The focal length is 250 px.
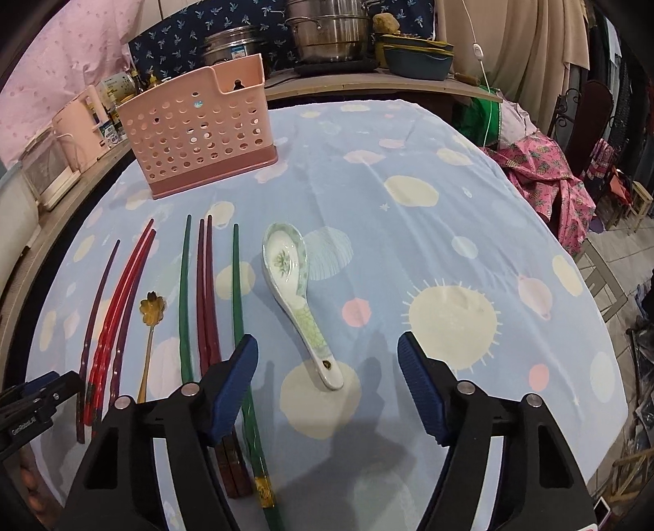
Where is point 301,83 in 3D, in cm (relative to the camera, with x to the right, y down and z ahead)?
(-7.7, -54.4, 56.7)

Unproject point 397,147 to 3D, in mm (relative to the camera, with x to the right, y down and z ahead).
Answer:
(90, -166, 292)

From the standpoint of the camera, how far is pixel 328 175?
0.252 m

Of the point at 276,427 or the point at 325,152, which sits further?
the point at 325,152

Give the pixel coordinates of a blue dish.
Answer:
(416,56)

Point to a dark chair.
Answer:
[589, 119]

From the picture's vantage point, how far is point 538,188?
546mm

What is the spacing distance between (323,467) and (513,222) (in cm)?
25.6

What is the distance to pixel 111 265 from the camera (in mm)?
210

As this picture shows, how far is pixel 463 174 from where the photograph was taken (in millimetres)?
248

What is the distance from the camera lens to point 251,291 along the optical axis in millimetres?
175

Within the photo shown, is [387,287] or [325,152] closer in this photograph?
[387,287]

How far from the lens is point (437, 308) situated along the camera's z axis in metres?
0.155

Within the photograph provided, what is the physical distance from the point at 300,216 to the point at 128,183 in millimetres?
375

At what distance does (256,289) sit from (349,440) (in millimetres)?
117

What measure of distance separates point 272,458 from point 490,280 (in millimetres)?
187

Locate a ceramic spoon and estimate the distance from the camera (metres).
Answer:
(290, 278), 0.175 metres

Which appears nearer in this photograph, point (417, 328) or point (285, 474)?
point (285, 474)

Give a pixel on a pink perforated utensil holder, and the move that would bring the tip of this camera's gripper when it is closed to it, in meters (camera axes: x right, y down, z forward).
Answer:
[196, 126], offset (-0.152, -0.205, 0.094)

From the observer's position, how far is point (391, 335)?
147 millimetres

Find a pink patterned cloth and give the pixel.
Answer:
(548, 175)

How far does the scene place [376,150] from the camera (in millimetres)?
287
